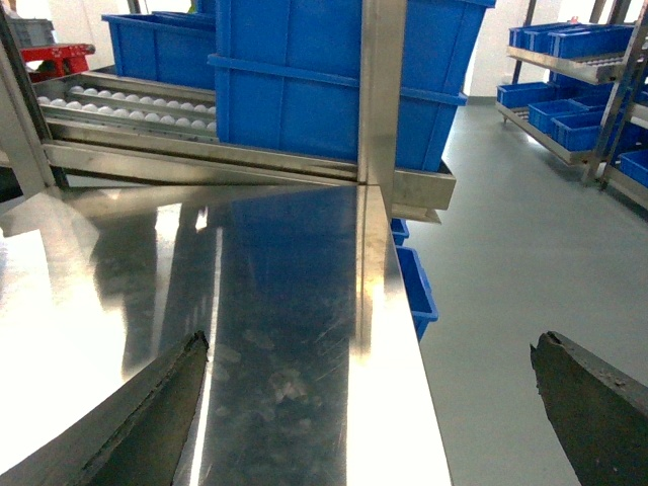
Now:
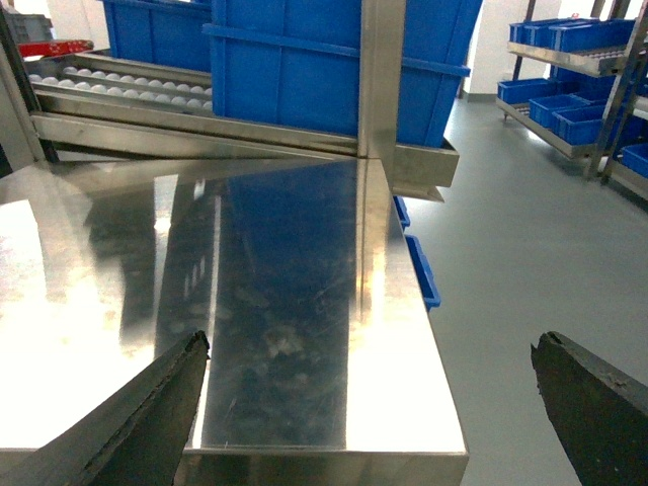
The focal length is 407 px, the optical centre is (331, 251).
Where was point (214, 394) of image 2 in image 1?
[226, 440]
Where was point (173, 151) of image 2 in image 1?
[179, 177]
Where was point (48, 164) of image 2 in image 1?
[58, 190]
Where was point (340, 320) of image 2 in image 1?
[341, 363]
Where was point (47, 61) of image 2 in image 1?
[55, 81]
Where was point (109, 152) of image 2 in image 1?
[117, 177]
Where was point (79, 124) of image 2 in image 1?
[88, 151]
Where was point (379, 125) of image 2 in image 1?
[378, 153]
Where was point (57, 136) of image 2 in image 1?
[67, 163]
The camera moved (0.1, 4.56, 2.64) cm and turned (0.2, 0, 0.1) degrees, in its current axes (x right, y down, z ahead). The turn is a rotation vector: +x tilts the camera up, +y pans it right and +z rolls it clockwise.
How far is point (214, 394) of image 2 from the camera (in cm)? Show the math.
In image 1: (226, 440)
Lens distortion: small
With the camera's turn undone = (226, 440) rotated by (-0.2, 0, -0.1) degrees = (226, 442)
Disparity in y = 442 - 394 = 48 px
Pixels from centre = 442 - 251 = 191 px
Depth = (focal length * move down - pixels from centre * move ahead) / disparity = (407 * 4.56 - 191 * 2.64) / 48 = (1855.92 - 504.24) / 48 = 1351.68 / 48 = 28.2 cm
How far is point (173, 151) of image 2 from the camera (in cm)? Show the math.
In image 1: (179, 177)
Lens distortion: small
With the camera's turn undone = (179, 177) rotated by (-0.2, 0, -0.1) degrees = (179, 179)
Disparity in y = 179 - 151 = 28 px
Pixels from centre = 179 - 251 = -72 px
Depth = (focal length * move down - pixels from centre * move ahead) / disparity = (407 * 4.56 - (-72) * 2.64) / 28 = (1855.92 - (-190.08)) / 28 = 2046 / 28 = 73.1 cm
